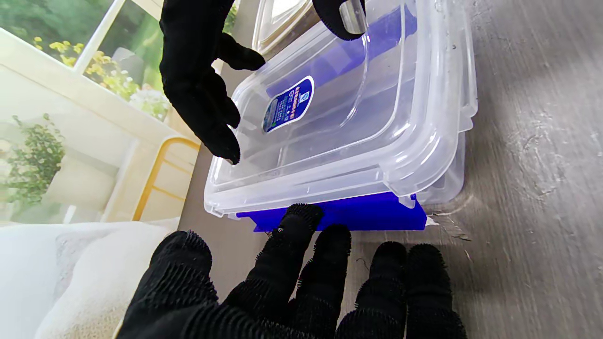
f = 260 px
### Along the viewing direction, how far away is the blue latch near 339,217, in mm? Leave out the unit.
149

### Along the viewing direction, how far away is the point at 241,269, in mm? Leave out the unit.
253

### Along the viewing direction, how far away is the point at 154,172, in mm? Leave out the unit.
447

### Along the viewing direction, how far away is the point at 581,270, in mm? Leave out the unit.
103

### Along the viewing direction, how far away is the point at 371,217, in mm? Leave out the unit.
140

